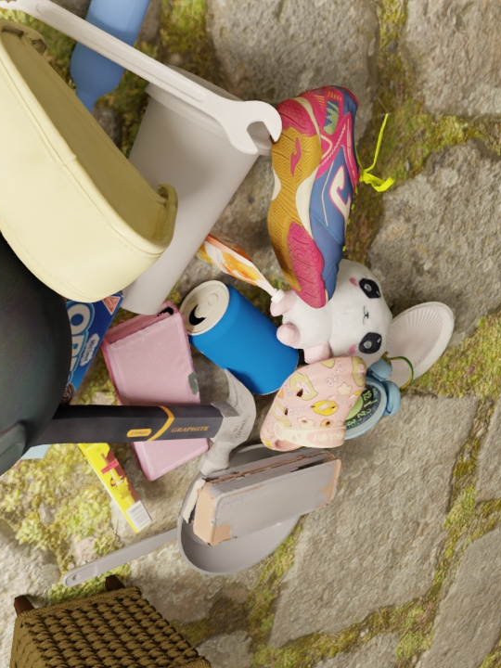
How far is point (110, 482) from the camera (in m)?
0.956
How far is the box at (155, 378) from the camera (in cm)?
95.4
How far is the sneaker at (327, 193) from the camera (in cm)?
88.2
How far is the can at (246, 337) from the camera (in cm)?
97.7
